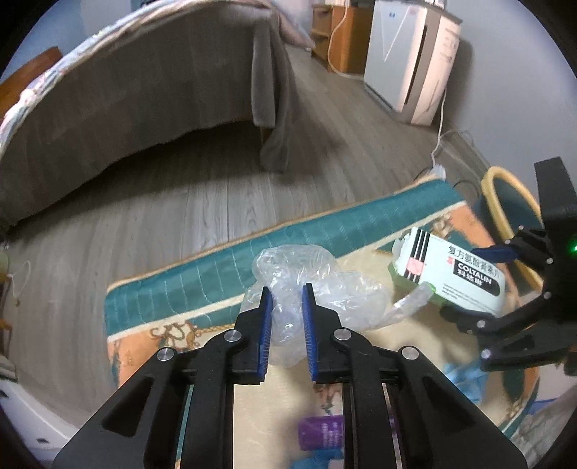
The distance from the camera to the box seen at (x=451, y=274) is 15.7 cm.
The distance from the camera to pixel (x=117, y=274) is 44.6 cm.
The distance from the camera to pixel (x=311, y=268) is 14.5 cm.
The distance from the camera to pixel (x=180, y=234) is 50.5 cm.
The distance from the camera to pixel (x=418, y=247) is 18.1 cm.
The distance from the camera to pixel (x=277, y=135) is 53.8 cm.
